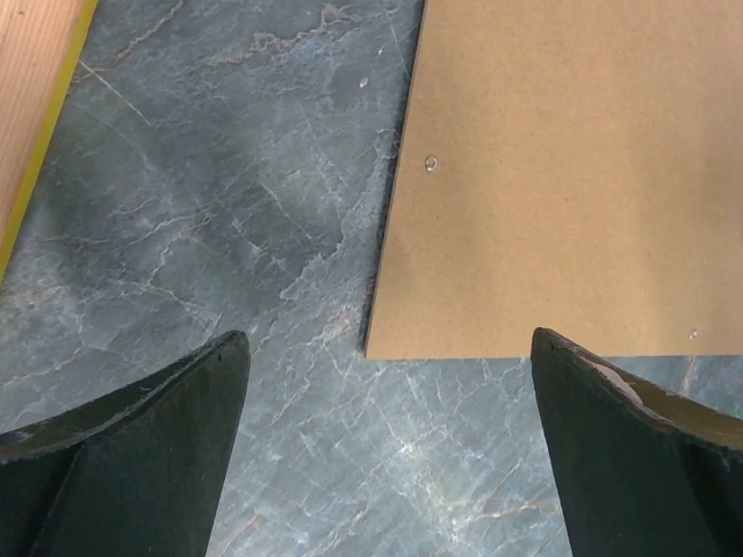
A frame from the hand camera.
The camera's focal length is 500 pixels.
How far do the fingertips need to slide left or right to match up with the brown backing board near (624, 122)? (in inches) Maybe 4.1 inches right.
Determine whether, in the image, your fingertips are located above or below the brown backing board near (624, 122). The fingertips appear below the brown backing board near (624, 122) in the image.
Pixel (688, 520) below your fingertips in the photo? Yes.
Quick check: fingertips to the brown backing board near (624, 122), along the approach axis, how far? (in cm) The brown backing board near (624, 122): 11.3 centimetres.
